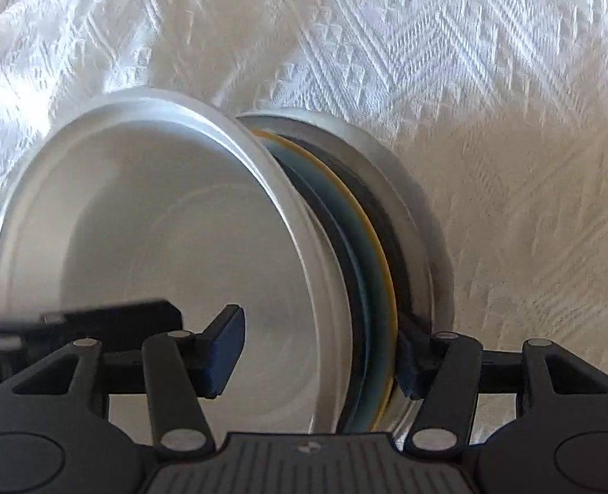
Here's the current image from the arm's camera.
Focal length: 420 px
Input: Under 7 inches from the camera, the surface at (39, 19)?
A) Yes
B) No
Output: B
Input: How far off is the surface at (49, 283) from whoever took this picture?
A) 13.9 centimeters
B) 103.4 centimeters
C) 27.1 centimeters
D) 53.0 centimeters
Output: A
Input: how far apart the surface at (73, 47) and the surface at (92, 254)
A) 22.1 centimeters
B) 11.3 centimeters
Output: A
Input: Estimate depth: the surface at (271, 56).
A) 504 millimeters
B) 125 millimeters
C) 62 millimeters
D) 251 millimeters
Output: D
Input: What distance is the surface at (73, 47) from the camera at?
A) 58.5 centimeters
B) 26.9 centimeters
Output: B
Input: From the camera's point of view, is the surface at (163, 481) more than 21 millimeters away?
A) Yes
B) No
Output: A
